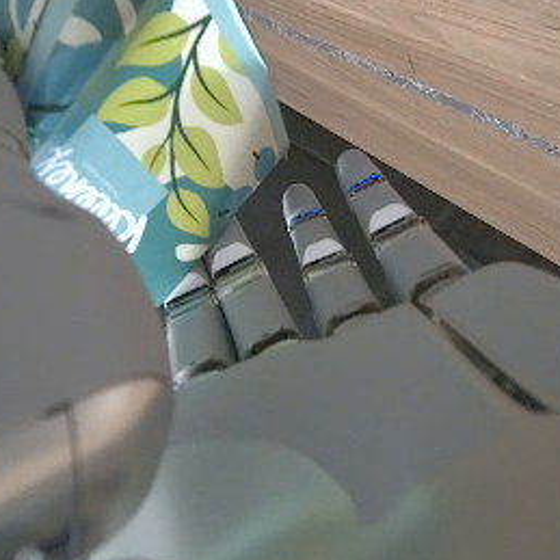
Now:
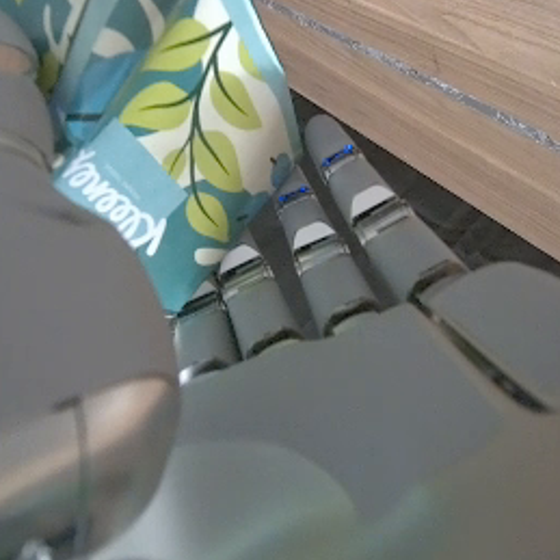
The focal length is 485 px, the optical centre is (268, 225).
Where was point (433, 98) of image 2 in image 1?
[411, 99]
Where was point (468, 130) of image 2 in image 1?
[446, 129]
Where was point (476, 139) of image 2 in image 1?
[455, 137]
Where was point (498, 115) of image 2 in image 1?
[473, 112]
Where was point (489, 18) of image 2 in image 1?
[457, 15]
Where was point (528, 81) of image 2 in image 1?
[499, 75]
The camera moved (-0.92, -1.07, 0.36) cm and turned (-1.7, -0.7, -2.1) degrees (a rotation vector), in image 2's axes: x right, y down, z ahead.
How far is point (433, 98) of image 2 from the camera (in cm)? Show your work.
Match in image 1: (411, 99)
Lens distortion: small, but non-square pixels can throw off triangulation
Depth ~ 48.8 cm
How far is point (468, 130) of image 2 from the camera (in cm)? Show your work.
Match in image 1: (446, 129)
Lens distortion: small, but non-square pixels can throw off triangulation
Depth ~ 49.2 cm
